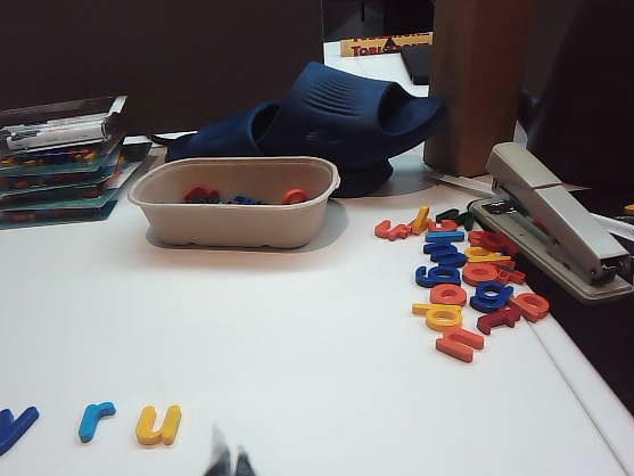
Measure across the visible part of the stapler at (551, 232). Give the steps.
Real size ~ 5.2 cm
Opposite edges: (528, 258), (578, 203)
Size in the image = sqrt((578 - 528)**2 + (258 - 203)**2) = 74 px
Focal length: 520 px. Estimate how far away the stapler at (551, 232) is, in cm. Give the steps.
Depth = focal length * real size / size in the image = 520 * 5.2 / 74 = 36.5 cm
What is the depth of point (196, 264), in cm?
44.8
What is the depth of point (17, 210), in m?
0.556
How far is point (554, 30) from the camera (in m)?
0.512
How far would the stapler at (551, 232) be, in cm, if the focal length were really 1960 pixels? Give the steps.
Depth = focal length * real size / size in the image = 1960 * 5.2 / 74 = 137.7 cm
